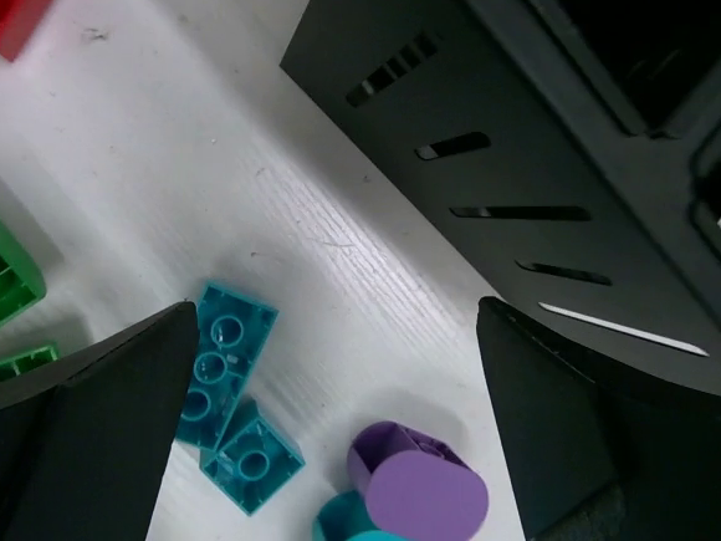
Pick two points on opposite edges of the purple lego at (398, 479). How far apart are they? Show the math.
Real size ≈ 6.8 cm
Edge pixels: (347, 459), (485, 515)
Apparent size = √((485 - 347)² + (515 - 459)²) = 149 px
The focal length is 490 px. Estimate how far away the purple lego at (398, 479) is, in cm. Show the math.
Distance = focal length × real size / apparent size = 490 × 6.8 / 149 = 22.4 cm
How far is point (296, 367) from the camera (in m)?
0.227
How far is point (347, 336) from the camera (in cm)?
23.4
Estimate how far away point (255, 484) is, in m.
0.208
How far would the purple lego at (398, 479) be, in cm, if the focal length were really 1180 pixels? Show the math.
Distance = focal length × real size / apparent size = 1180 × 6.8 / 149 = 53.9 cm
